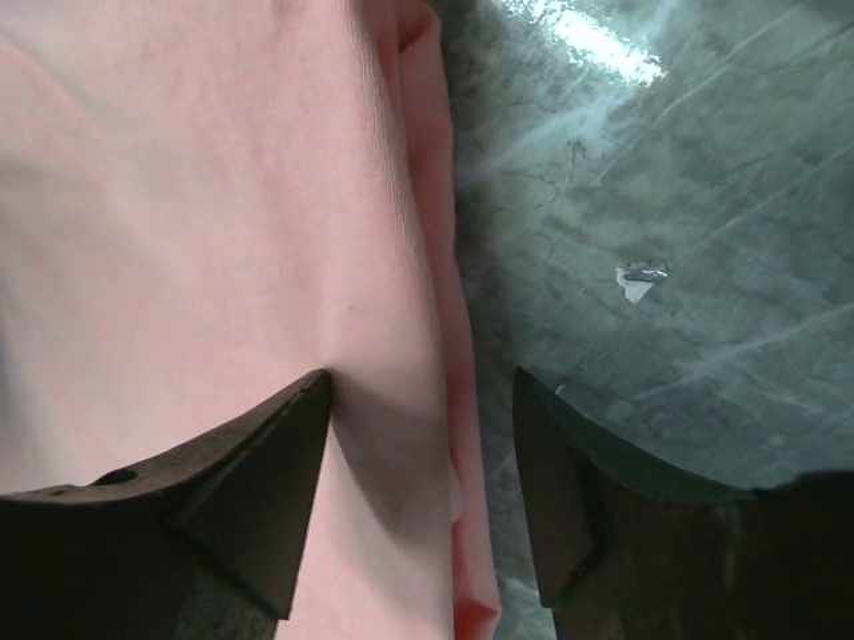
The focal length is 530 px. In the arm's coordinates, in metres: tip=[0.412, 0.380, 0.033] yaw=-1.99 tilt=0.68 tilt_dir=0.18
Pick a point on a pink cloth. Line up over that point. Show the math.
Pink cloth: at (227, 206)
Going straight down, the gripper lands at: (418, 382)
Error right in the picture ≈ -0.050 m
Error up in the picture ≈ 0.049 m
Picture right, in the arm's axes = (cos(yaw), sin(yaw)) = (cos(-1.99), sin(-1.99)) = (-0.407, -0.913)
Picture up, in the arm's axes = (-sin(yaw), cos(yaw)) = (0.913, -0.407)
Move = error right × picture right + error up × picture up = -0.050 × (-0.407, -0.913) + 0.049 × (0.913, -0.407) = (0.065, 0.026) m
New position = tip + move = (0.412, 0.380) + (0.065, 0.026) = (0.477, 0.406) m
Distance to move = √(0.065² + 0.026²) = 0.070 m
Already lined up (within 0.02 m)? 0.070 ≥ 0.02, so no
